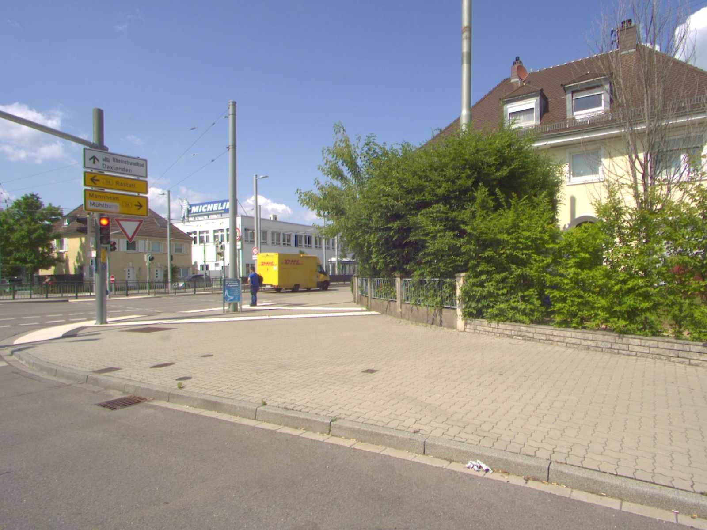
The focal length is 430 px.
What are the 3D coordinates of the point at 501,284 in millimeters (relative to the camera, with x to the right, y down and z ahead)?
(3059, 376, 8757)

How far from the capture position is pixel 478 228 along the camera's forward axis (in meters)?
8.76

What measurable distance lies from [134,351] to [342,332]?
13.9ft

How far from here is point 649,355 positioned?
234 inches

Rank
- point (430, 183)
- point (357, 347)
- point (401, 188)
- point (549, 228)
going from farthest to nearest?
1. point (401, 188)
2. point (430, 183)
3. point (357, 347)
4. point (549, 228)

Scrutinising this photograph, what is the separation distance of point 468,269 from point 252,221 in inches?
2429

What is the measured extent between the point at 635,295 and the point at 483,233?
310 centimetres

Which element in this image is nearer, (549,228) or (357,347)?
(549,228)

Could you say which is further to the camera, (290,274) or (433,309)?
(290,274)

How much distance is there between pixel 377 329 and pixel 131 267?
159 ft

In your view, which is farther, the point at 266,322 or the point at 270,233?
the point at 270,233

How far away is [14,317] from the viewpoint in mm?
15519

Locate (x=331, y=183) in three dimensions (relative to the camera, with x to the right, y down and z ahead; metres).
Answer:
(-0.77, -2.88, 16.05)

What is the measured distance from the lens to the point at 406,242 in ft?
42.8

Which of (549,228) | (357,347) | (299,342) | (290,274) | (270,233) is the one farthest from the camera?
(270,233)

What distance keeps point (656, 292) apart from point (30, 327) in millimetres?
15656

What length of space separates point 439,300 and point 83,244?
1876 inches

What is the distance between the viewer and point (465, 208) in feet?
31.3

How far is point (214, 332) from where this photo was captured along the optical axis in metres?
10.8

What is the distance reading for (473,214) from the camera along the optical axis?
9.42 meters

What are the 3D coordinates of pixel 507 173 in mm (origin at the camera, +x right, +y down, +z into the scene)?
(3413, -1937, 9373)

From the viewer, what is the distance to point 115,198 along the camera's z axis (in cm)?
1391

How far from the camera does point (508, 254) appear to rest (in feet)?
27.0
